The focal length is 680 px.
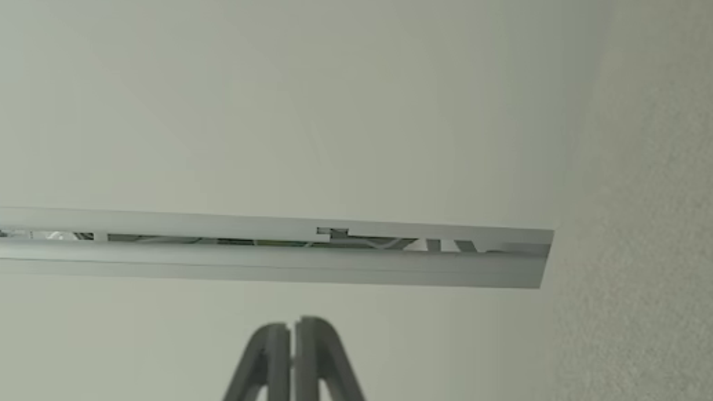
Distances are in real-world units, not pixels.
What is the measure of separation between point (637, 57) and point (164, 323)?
0.591 m

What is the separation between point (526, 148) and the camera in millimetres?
711

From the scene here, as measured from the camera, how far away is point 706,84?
255 mm

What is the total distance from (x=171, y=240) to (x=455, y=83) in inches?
13.17

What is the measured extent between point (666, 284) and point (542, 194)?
1.561 feet

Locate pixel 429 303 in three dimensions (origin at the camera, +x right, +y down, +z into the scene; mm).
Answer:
(81, 117, 767)

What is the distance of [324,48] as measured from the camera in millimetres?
657

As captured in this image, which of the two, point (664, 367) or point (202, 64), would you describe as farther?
point (202, 64)

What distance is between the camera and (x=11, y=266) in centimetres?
71.3

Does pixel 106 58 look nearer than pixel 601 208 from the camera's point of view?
No

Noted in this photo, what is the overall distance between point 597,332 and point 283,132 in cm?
43.0

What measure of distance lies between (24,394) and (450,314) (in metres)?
0.525

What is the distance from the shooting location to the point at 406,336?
780mm

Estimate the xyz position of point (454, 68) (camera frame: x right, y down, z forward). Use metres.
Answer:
(0.090, -0.123, 0.673)

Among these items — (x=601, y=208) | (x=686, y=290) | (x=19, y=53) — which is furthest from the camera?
(x=19, y=53)

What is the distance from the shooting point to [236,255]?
2.414 ft

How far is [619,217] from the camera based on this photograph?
0.314 metres

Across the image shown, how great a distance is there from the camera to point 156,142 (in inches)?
26.78

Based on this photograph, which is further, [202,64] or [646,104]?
[202,64]

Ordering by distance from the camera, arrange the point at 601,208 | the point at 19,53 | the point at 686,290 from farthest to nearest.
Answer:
1. the point at 19,53
2. the point at 601,208
3. the point at 686,290

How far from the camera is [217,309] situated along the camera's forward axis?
75.2cm

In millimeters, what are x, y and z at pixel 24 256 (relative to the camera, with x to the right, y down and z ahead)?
(-363, 61, 710)

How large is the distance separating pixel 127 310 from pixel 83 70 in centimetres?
26.7
